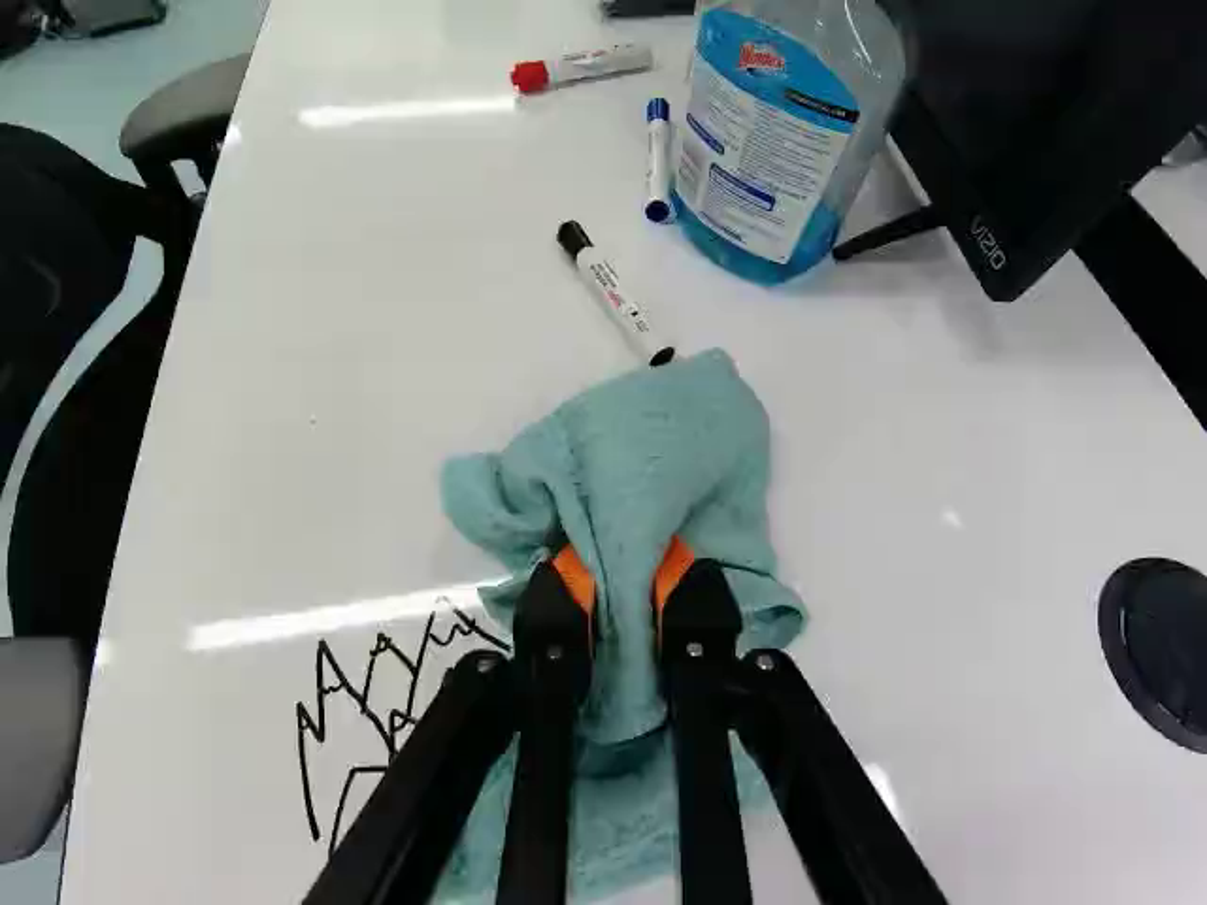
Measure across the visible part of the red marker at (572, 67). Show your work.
Physical size ≈ 12.3 cm
Endpoints: (511, 80), (652, 52)
Size in the image = √((652 − 511)² + (80 − 52)²) = 144 px
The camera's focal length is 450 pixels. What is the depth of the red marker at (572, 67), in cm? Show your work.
Distance from the camera = focal length × physical size / size in the image = 450 × 12.3 / 144 = 38.4 cm
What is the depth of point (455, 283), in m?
0.287
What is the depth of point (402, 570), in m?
0.215
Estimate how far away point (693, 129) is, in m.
0.251
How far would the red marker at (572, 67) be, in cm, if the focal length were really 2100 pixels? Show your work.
Distance from the camera = focal length × physical size / size in the image = 2100 × 12.3 / 144 = 179.4 cm
